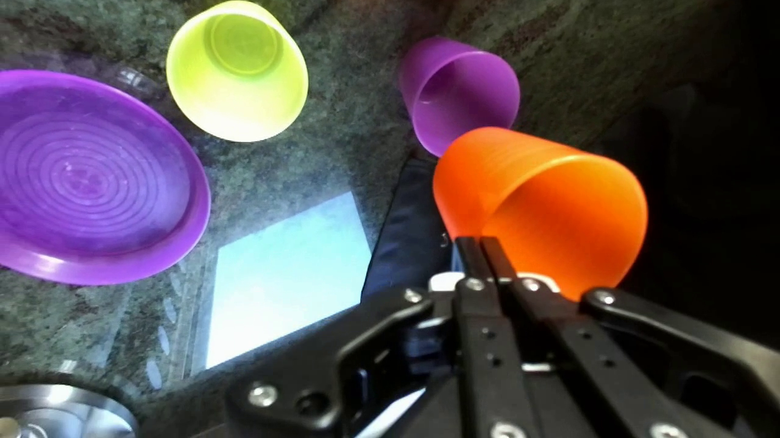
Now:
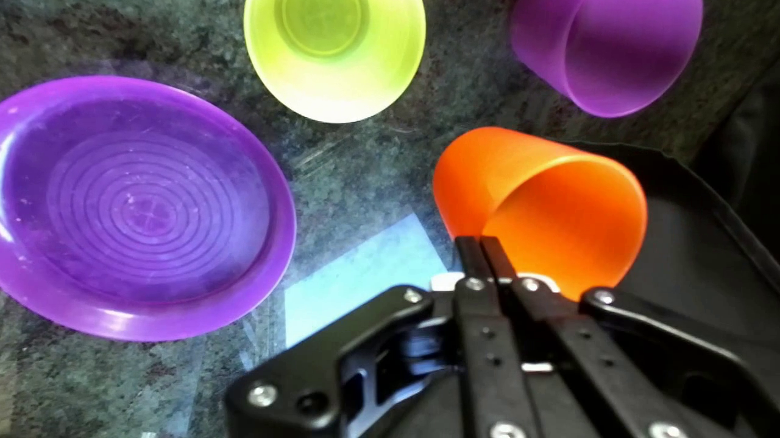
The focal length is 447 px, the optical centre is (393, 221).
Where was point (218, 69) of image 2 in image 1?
[153, 73]
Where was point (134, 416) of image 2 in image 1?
[57, 344]
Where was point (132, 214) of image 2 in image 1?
[69, 179]
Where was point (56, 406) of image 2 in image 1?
out of view
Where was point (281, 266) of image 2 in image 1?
[196, 234]
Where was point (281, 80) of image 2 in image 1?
[196, 102]
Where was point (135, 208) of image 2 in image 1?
[72, 175]
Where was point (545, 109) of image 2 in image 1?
hidden
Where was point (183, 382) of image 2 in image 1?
[104, 321]
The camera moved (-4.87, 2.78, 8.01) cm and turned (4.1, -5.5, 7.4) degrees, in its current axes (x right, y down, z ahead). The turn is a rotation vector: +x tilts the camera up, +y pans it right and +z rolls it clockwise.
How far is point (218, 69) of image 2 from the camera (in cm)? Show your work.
Same point in image 1: (153, 73)
Lens distortion: small
Without the rotation = (153, 73) rotated by (-4.1, 5.5, -7.4) degrees = (196, 141)
Shift in y = 141 − 69 = 72 px
Pixels from centre = 141 − 221 = -80 px
Depth = (focal length × move down − pixels from centre × move ahead) / shift = (447 × 2.78 − (-80) × 8.01) / 72 = (1242.66 − (-640.8)) / 72 = 1883.46 / 72 = 26.2 cm
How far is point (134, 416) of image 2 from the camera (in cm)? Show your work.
Same point in image 1: (57, 344)
Lens distortion: small
Without the rotation = (57, 344) rotated by (-4.1, 5.5, -7.4) degrees = (132, 409)
Shift in y = 409 − 416 = -7 px, too small to triangulate
Depth ≈ 38.0 cm
